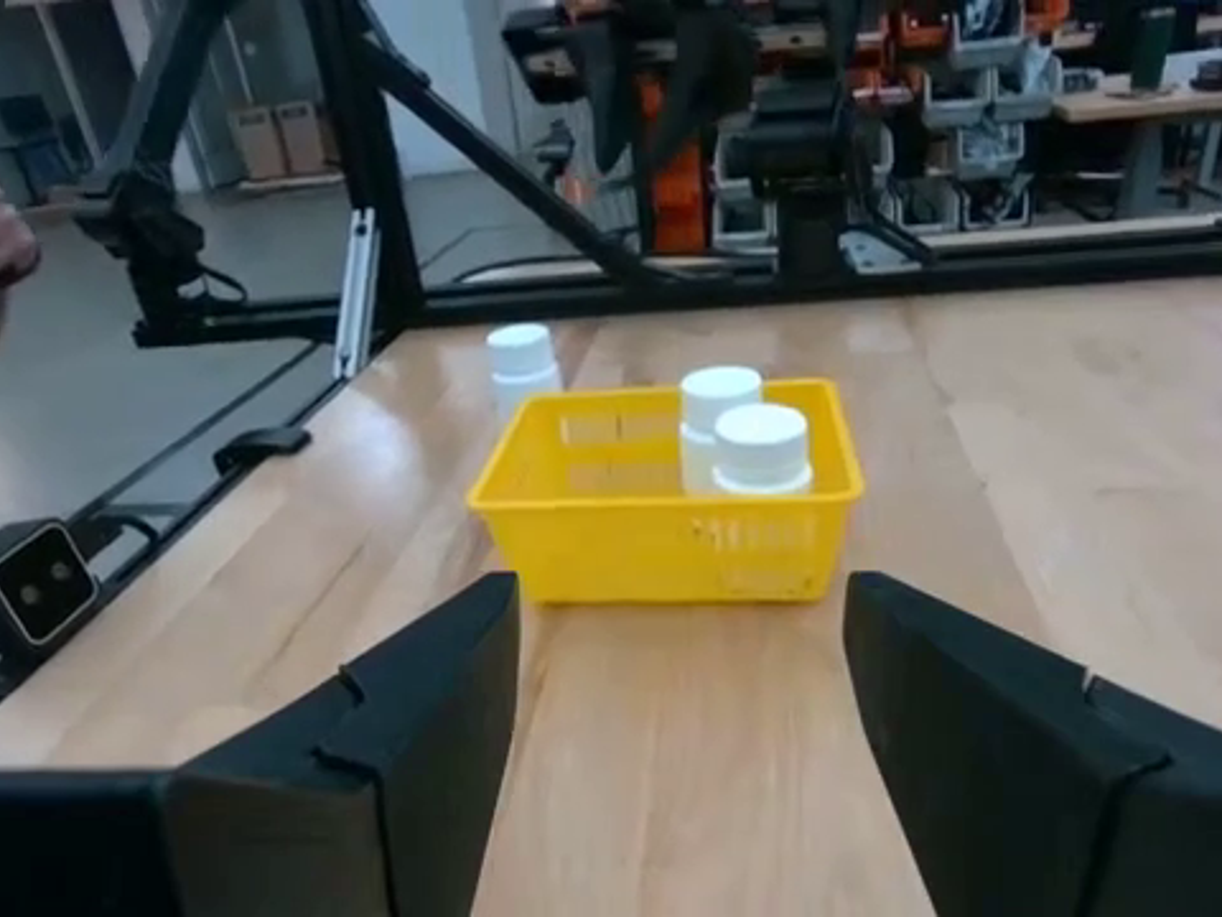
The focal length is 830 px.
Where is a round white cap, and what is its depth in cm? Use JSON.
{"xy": [724, 385], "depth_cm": 36.1}
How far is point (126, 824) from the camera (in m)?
0.035
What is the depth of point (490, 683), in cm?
8.7
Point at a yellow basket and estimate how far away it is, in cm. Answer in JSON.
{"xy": [604, 538], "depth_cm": 33.1}
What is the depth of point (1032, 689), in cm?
7.1
